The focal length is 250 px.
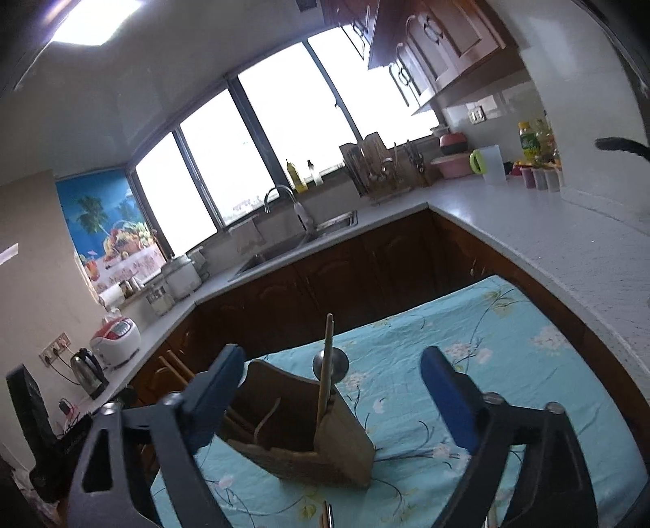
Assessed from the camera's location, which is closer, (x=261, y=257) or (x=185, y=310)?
(x=185, y=310)

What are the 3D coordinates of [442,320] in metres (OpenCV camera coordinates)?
(0.206, 0.076, 0.426)

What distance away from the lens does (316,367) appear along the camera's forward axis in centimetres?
22.9

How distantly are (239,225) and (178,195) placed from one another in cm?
78.2

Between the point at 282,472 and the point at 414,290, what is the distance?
1101 millimetres

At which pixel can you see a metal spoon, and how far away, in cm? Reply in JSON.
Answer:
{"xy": [340, 365], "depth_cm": 22.2}

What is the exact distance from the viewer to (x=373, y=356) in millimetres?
433

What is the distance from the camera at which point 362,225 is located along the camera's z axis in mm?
1135

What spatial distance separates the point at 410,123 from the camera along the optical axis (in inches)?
57.65

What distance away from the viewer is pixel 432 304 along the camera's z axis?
48.3cm

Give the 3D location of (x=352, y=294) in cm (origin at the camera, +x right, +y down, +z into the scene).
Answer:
(11.4, 7.8, 126.4)

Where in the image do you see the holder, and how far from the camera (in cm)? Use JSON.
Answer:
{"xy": [308, 431], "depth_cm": 24.7}

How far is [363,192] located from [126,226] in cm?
199.9

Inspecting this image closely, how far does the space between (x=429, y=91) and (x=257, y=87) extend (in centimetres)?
132.8

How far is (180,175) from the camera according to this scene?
1.78 meters

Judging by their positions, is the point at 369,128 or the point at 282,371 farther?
the point at 369,128

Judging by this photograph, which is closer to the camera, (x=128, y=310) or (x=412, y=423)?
(x=412, y=423)

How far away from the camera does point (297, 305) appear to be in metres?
1.32

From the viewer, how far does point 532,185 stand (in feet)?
2.01
